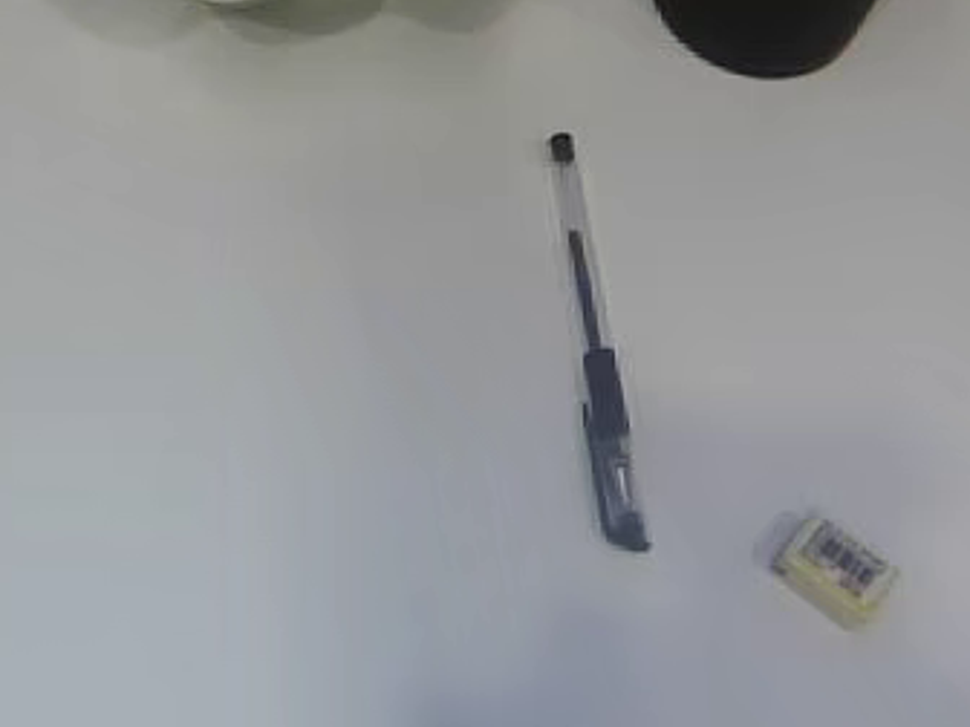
The real width of the yellow eraser located at x=838, y=575 is roughly 1.2 inches.
